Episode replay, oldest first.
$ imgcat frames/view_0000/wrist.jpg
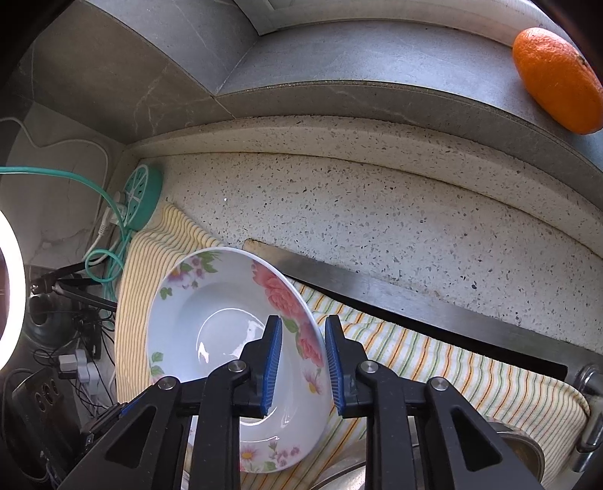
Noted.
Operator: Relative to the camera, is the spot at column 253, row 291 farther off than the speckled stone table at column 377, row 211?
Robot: no
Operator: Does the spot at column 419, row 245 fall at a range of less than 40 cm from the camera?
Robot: yes
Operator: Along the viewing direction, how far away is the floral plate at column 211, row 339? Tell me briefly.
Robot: Its depth is about 18.4 cm.
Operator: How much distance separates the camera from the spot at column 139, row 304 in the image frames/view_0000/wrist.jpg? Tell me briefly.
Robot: Close to 24.0 cm.
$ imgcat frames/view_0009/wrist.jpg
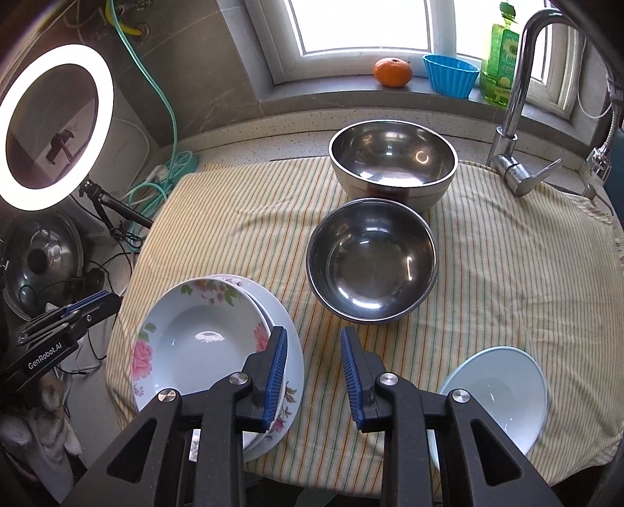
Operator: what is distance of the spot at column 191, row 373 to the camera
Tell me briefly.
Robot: Around 22.0 cm.
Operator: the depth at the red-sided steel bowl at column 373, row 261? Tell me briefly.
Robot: 22.5 cm.
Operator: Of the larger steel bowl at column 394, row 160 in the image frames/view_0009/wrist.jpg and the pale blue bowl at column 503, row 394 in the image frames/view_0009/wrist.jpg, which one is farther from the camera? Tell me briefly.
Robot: The larger steel bowl is farther.
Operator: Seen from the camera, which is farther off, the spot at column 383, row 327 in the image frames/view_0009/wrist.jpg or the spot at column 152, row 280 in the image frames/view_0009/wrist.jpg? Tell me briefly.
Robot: Looks like the spot at column 152, row 280 in the image frames/view_0009/wrist.jpg.
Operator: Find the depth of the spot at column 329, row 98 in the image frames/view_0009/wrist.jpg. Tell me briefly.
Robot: Around 38.5 cm.
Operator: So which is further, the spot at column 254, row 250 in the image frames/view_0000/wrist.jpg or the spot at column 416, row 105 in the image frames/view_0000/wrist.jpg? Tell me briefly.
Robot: The spot at column 254, row 250 in the image frames/view_0000/wrist.jpg.
